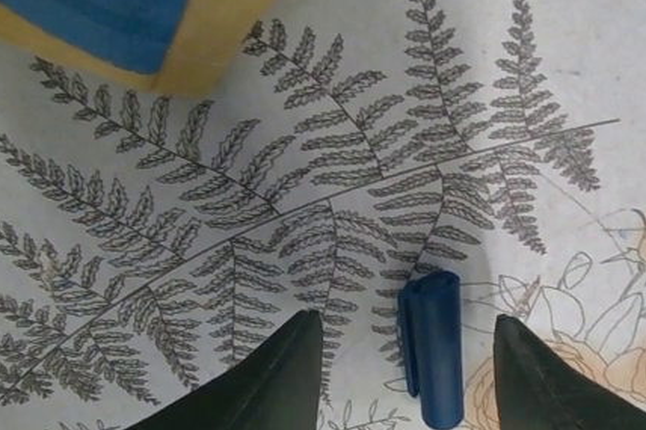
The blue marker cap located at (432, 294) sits 0.010 metres from the gripper's fingertips.
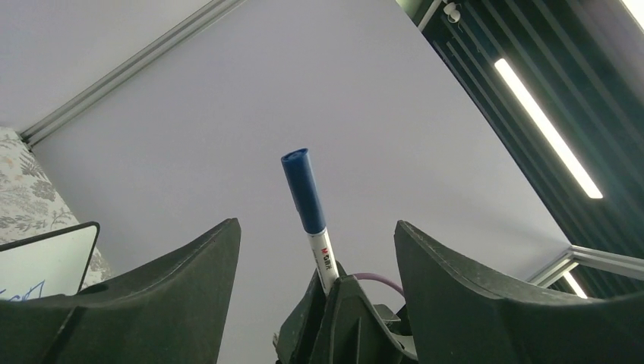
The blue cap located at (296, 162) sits 0.034 metres from the gripper's fingertips.
